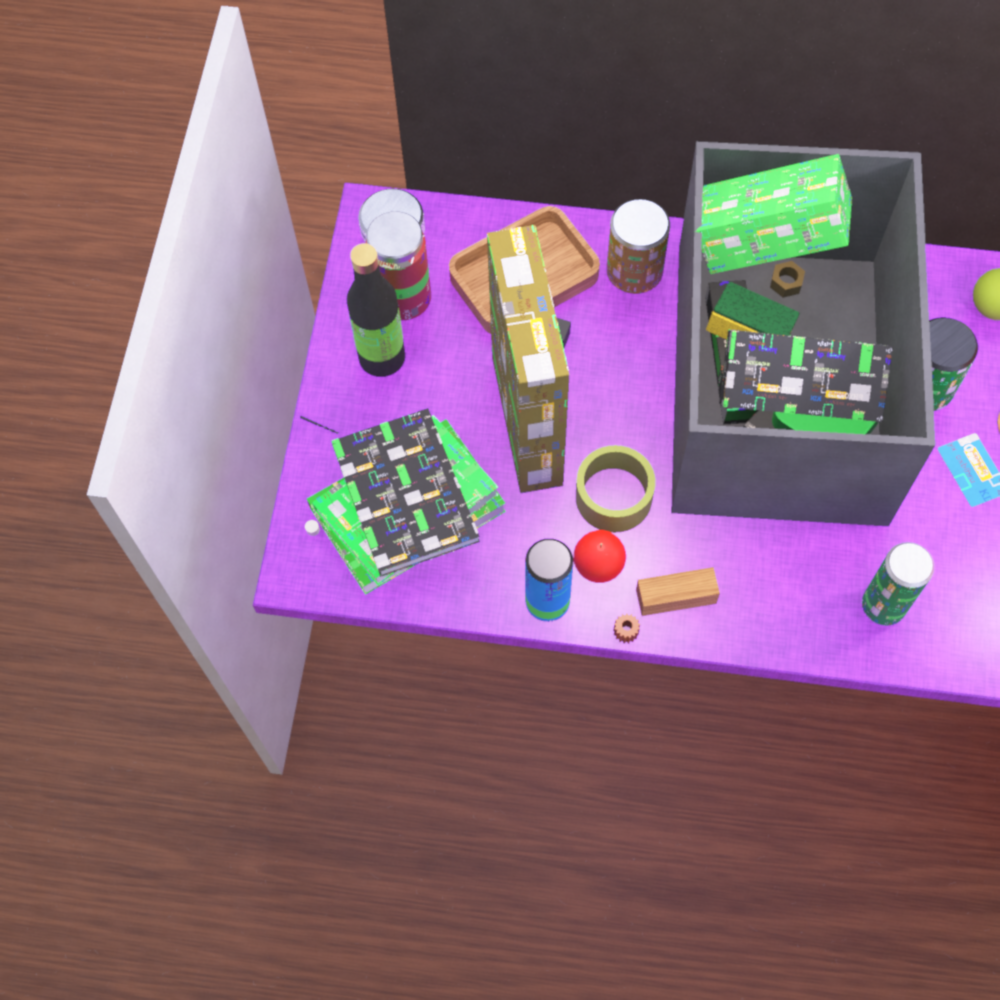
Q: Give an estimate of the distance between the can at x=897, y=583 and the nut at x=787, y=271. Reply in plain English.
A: The distance is about 1.6 ft.
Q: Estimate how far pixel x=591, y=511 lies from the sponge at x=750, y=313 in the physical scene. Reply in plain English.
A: That's roughly 1.0 ft.
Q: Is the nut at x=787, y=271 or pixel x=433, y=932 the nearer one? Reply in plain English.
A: The nut at x=787, y=271 is in front.
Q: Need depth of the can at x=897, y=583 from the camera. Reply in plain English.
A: Looks like 5.3 ft.
